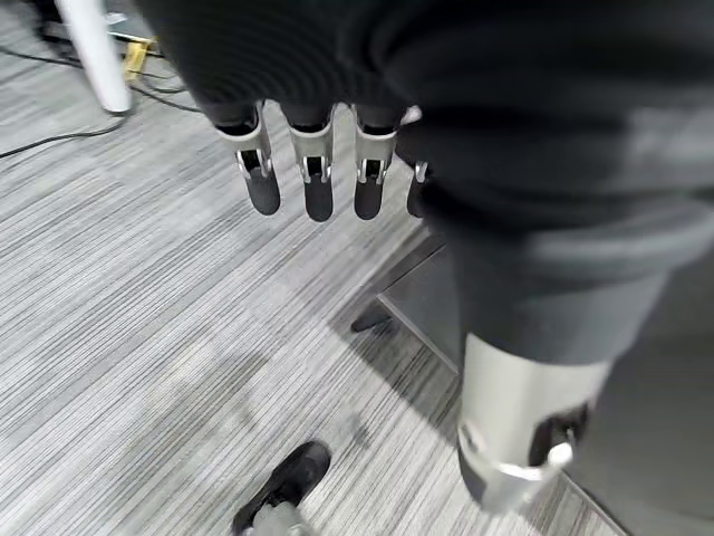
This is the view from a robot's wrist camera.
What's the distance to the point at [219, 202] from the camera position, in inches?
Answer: 28.0
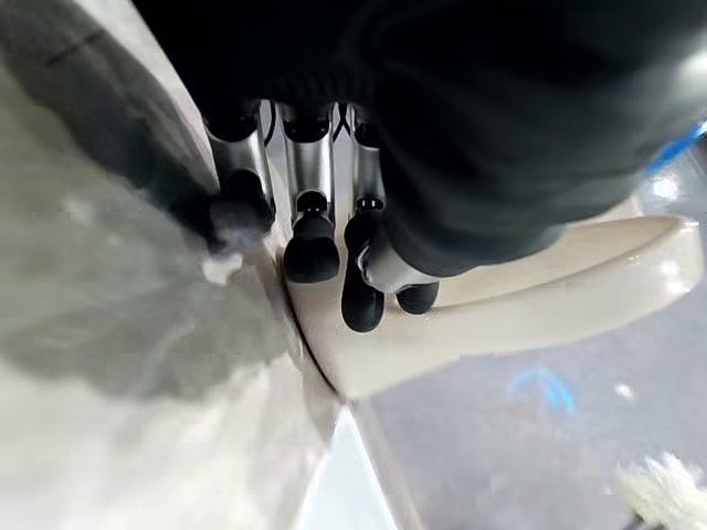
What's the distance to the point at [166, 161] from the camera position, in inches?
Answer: 4.1
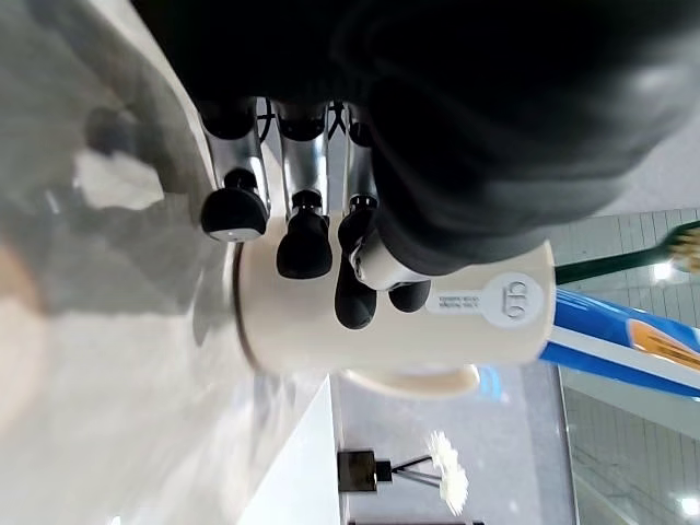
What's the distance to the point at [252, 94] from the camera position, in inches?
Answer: 3.1
